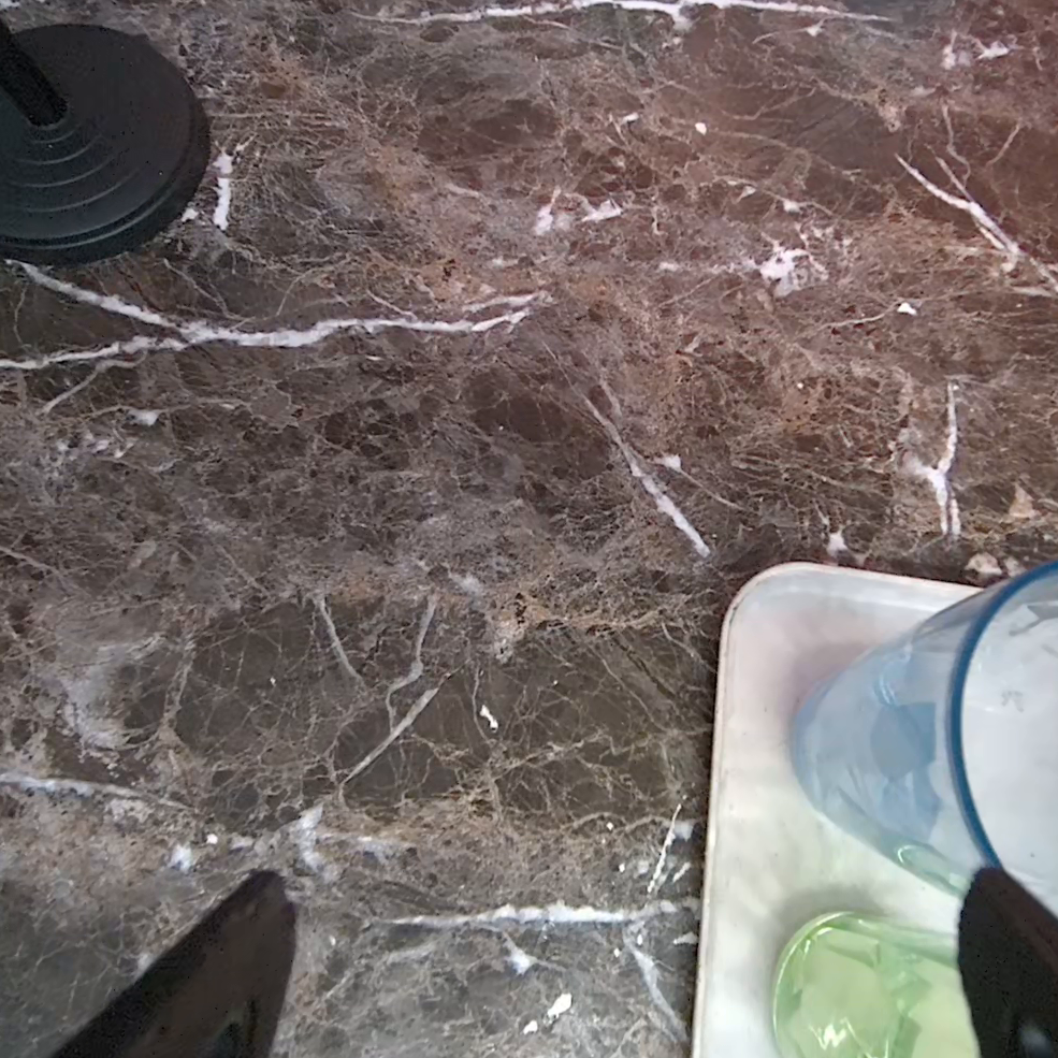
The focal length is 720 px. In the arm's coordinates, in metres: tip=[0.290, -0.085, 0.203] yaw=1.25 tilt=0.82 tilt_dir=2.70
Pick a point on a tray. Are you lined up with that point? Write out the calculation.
Tray: pixel (786, 869)
Going straight down, the gripper lands at: (559, 822)
Error right in the picture: about 0.085 m
Error up in the picture: about -0.016 m
Picture right, in the arm's axes = (cos(yaw), sin(yaw)) = (cos(1.25), sin(1.25)) = (0.315, 0.949)
Picture up, in the arm's axes = (-sin(yaw), cos(yaw)) = (-0.949, 0.315)
Move = error right * picture right + error up * picture up = 0.085 * (0.315, 0.949) + (-0.016) * (-0.949, 0.315) = (0.042, 0.076) m
Goal = tip + move = (0.290, -0.085) + (0.042, 0.076) = (0.332, -0.009) m
Length of the move = sqrt(0.042^2 + 0.076^2) = 0.087 m
Lined up (within 0.02 m)? 0.087 >= 0.02, so no
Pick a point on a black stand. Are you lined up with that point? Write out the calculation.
Black stand: pixel (63, 139)
Going straight down, the gripper lands at: (559, 822)
Error right in the picture: about -0.218 m
Error up in the picture: about 0.257 m
Picture right, in the arm's axes = (cos(yaw), sin(yaw)) = (cos(1.25), sin(1.25)) = (0.315, 0.949)
Picture up, in the arm's axes = (-sin(yaw), cos(yaw)) = (-0.949, 0.315)
Move = error right * picture right + error up * picture up = -0.218 * (0.315, 0.949) + 0.257 * (-0.949, 0.315) = (-0.313, -0.126) m
Goal = tip + move = (0.290, -0.085) + (-0.313, -0.126) = (-0.023, -0.211) m
Length of the move = sqrt((-0.313)^2 + (-0.126)^2) = 0.337 m
Lined up (within 0.02 m)? 0.337 >= 0.02, so no
